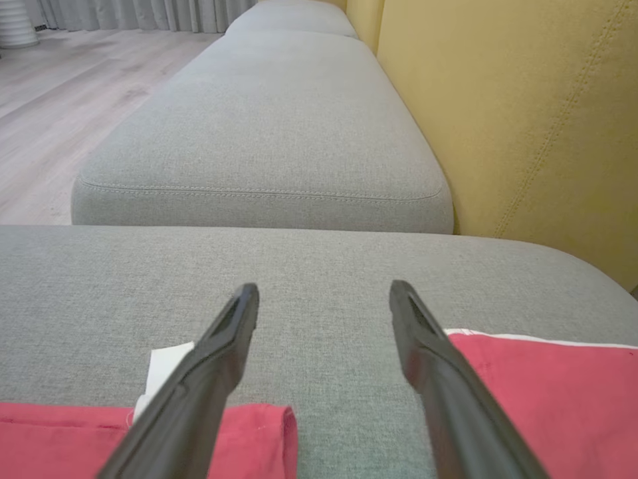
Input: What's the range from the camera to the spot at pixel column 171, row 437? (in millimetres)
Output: Maybe 58 mm.
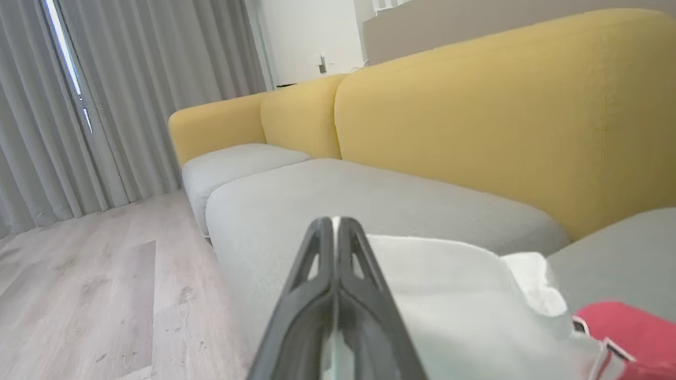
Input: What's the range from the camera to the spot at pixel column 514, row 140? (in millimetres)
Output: Maybe 808 mm.
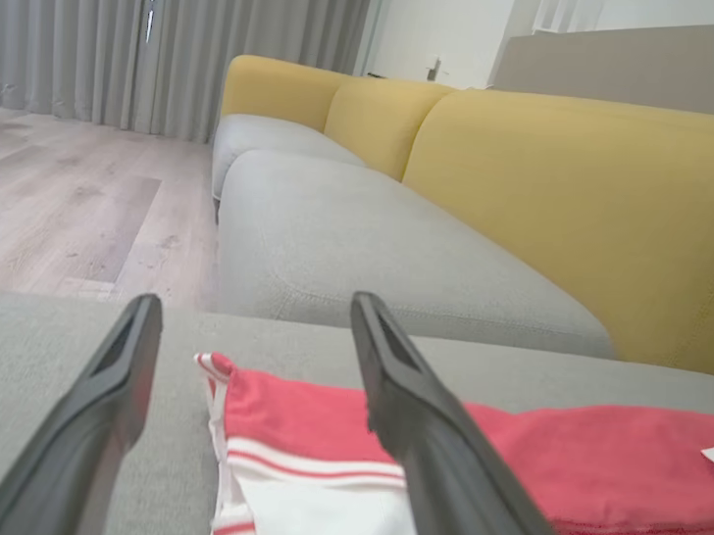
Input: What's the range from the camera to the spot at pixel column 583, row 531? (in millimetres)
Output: Maybe 279 mm.
